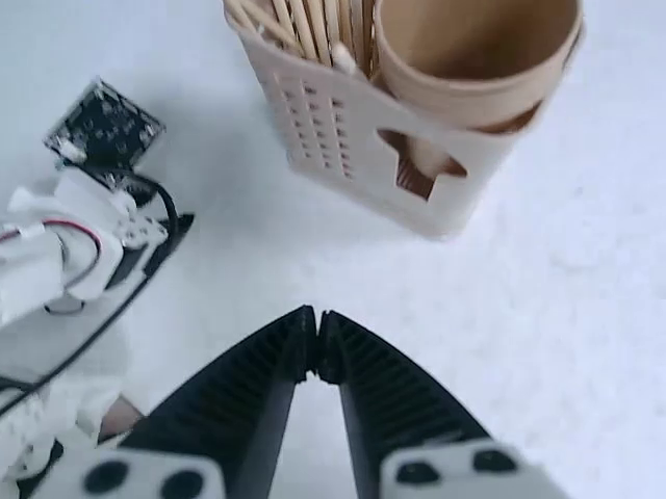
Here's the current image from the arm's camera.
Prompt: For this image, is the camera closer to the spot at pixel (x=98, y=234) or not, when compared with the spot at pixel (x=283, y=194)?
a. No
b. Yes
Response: b

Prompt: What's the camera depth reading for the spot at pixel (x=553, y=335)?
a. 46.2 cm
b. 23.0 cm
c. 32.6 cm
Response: c

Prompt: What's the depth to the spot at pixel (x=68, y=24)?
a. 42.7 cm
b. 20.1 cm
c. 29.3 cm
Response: a

